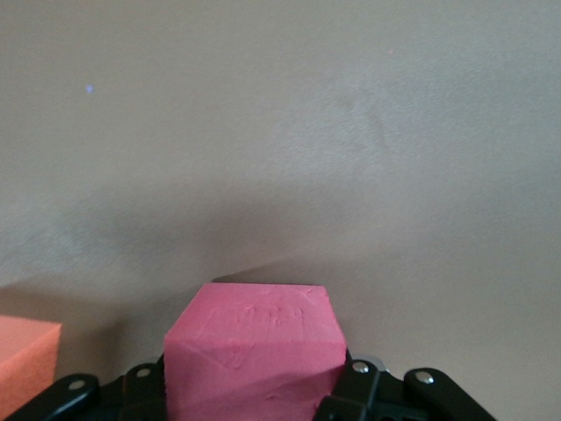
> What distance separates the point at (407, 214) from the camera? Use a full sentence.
The distance between the camera and the point at (407, 214) comes out to 170 mm.
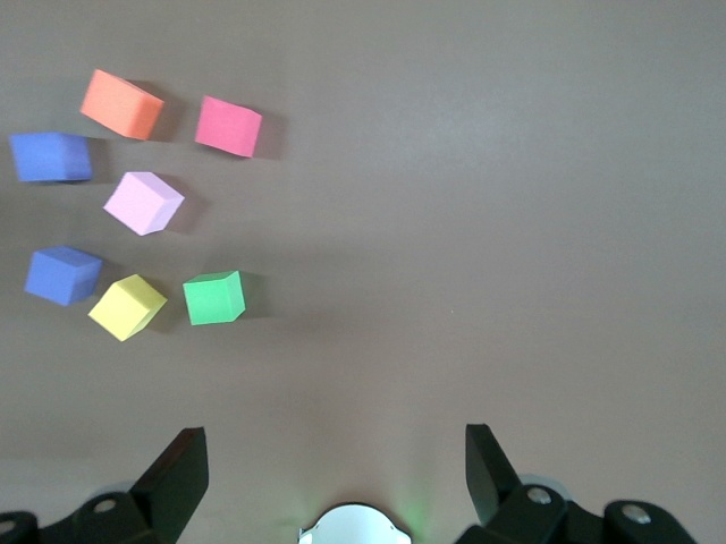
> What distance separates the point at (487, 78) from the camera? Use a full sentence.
The distance between the camera and the point at (487, 78) comes out to 588 mm.
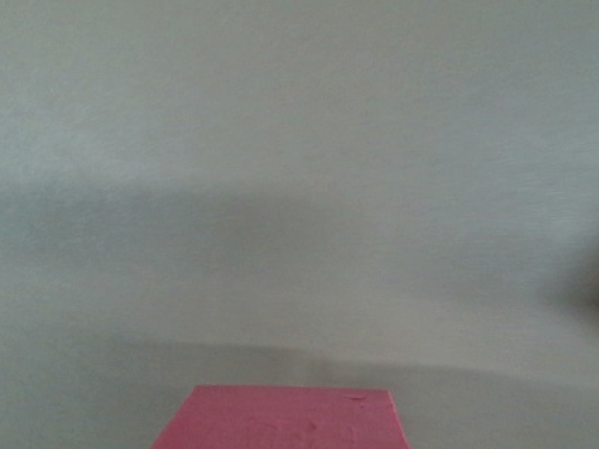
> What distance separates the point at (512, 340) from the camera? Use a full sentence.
The distance between the camera and the point at (512, 340) comes out to 211 mm.
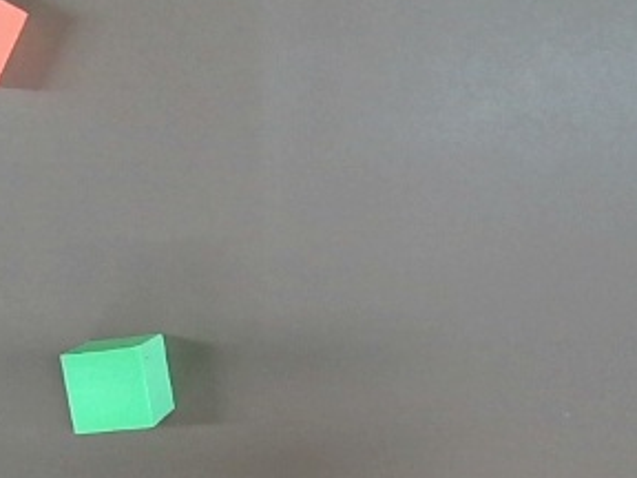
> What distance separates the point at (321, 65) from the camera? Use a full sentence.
The distance between the camera and the point at (321, 65) comes out to 656 mm.
